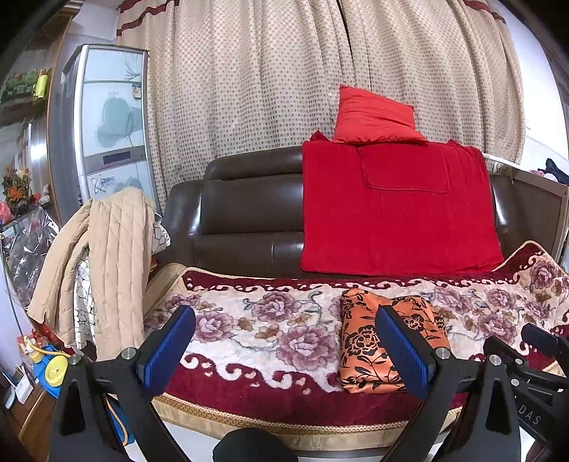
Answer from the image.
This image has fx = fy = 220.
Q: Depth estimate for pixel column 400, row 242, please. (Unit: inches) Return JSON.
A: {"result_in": 28.0}
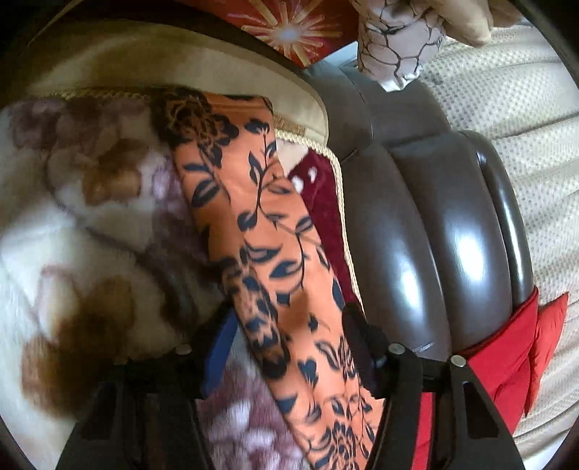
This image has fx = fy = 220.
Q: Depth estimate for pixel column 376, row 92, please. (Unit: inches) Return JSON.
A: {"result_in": 17.4}
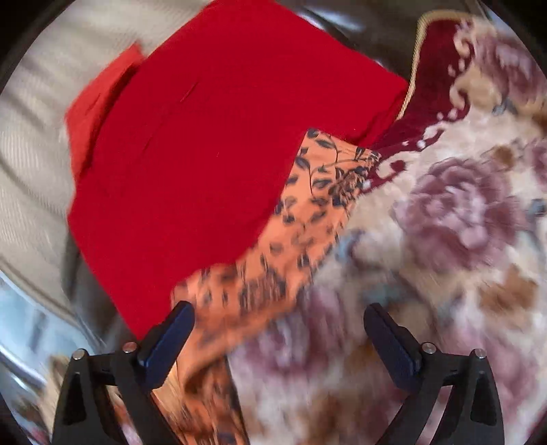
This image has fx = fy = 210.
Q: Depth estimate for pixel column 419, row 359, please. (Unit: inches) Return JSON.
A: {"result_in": 2.2}
